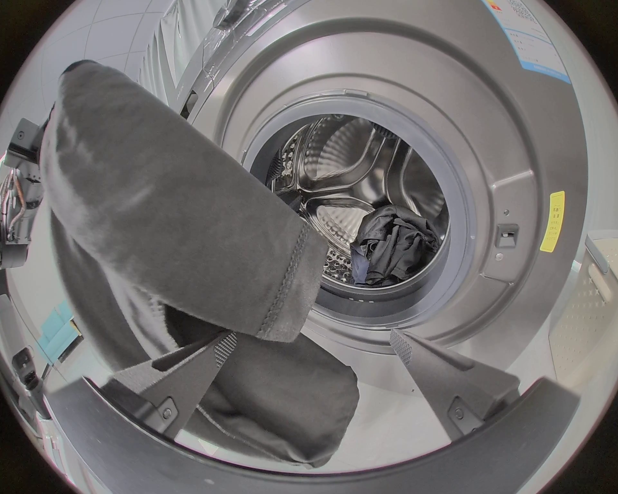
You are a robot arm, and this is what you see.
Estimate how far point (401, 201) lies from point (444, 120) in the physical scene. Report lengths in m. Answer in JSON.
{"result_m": 0.304}

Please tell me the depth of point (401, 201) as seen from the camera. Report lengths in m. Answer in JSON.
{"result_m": 0.364}

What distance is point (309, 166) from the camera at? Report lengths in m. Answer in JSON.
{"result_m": 0.491}

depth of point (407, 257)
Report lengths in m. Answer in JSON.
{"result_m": 0.272}

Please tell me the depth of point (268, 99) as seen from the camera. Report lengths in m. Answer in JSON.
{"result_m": 0.149}

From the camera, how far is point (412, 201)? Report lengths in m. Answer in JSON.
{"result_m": 0.356}

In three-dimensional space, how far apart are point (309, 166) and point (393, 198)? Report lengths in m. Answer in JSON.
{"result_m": 0.271}

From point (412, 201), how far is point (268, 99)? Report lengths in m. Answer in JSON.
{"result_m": 0.363}

